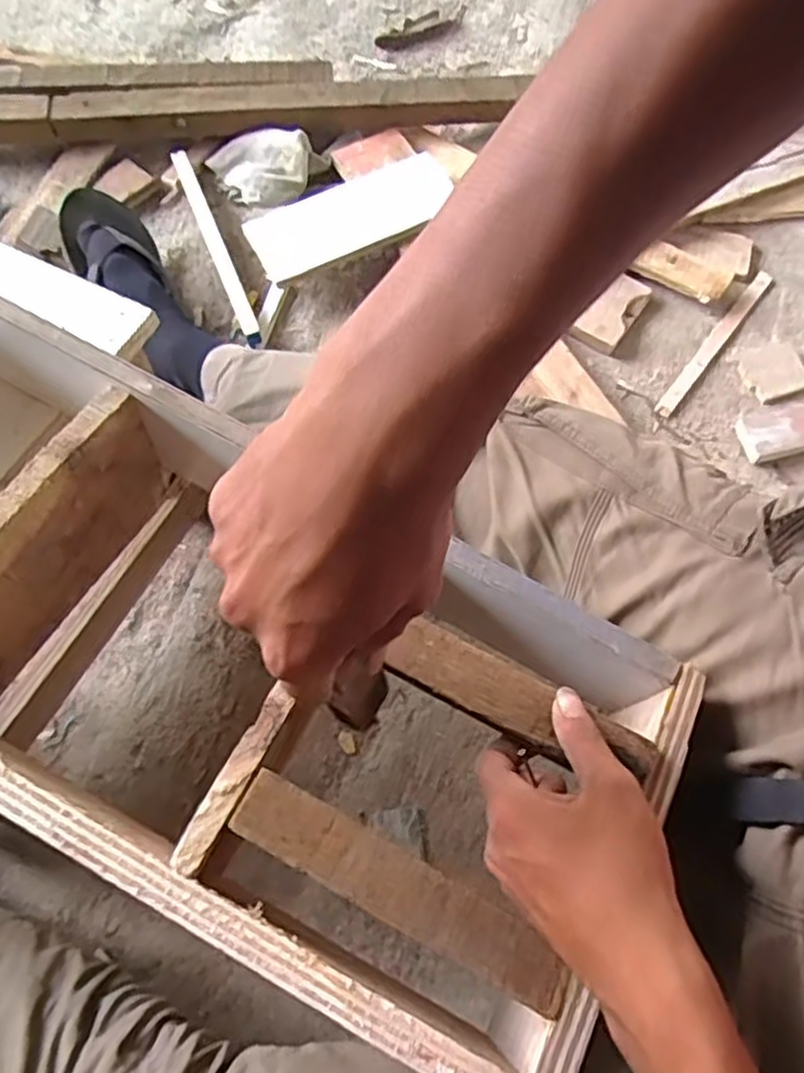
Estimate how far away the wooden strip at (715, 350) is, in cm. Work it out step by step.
Endpoints: (768, 273), (658, 416)
Real span ≈ 22.0 cm
Span in pixels = √((768 − 658)² + (416 − 273)²) = 180 px
Focal length ≈ 740 px
Distance from the camera = focal length × real span / span in pixels = 740 × 22.0 / 180 = 90.4 cm
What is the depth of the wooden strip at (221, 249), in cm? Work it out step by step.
Endpoints: (176, 150), (258, 347)
Real span ≈ 26.8 cm
Span in pixels = √((258 − 176)² + (347 − 150)²) = 213 px
Distance from the camera = focal length × real span / span in pixels = 740 × 26.8 / 213 = 93.1 cm
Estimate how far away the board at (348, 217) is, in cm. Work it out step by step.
Endpoints: (256, 256), (450, 180)
Real span ≈ 26.3 cm
Span in pixels = √((450 − 256)² + (256 − 180)²) = 208 px
Distance from the camera = focal length × real span / span in pixels = 740 × 26.3 / 208 = 93.6 cm
